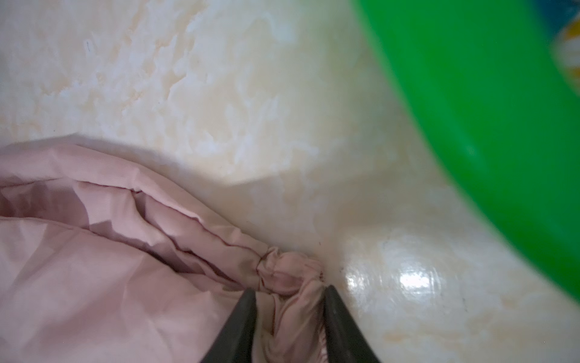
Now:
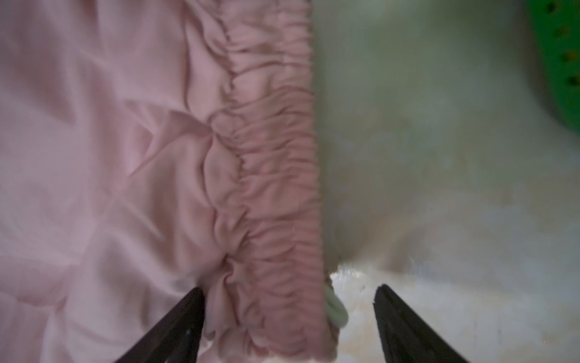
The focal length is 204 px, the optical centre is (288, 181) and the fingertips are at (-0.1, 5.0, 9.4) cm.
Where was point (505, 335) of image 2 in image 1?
[468, 301]
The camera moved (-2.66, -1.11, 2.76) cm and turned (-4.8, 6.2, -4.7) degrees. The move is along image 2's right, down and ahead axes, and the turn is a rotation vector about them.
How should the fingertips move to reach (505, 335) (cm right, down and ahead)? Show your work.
In image 1: (468, 301)
Lens distortion: small
Corrected for the turn = (468, 301) rotated by (4.8, -6.2, 4.7) degrees = (417, 282)
Shift in x = 417 - 505 = -88 px
Pixels from centre = 417 - 288 = 129 px
Depth = (focal length · move right - pixels from centre · move ahead) / shift = (204 · (-2.66) - 129 · 2.76) / (-88) = (-542.64 - 356.04) / (-88) = -898.68 / (-88) = 10.2 cm
Right of the camera ≈ 10.9 cm
Down from the camera ≈ 7.2 cm
Offset = (right, down, depth) - fingertips = (10.9, 7.2, 10.2) - (-0.1, 5.0, 9.4) = (11.0, 2.2, 0.8) cm
If I closed now, would that point be between the fingertips? no
